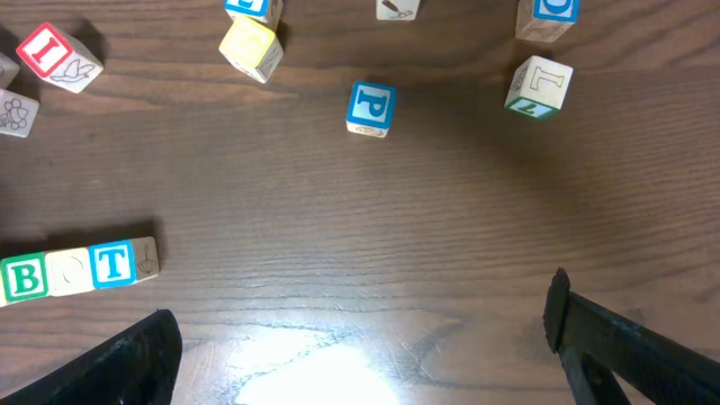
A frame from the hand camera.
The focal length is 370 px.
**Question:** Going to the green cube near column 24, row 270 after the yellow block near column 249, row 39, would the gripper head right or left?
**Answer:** left

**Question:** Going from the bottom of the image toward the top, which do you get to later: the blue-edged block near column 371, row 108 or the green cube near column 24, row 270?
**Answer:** the blue-edged block

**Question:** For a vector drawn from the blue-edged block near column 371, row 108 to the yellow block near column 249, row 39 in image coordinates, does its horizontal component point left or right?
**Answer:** left

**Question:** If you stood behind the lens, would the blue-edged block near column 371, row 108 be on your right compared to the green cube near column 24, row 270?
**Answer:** yes

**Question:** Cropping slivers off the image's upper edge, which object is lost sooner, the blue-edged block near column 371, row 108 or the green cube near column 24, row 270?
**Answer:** the blue-edged block

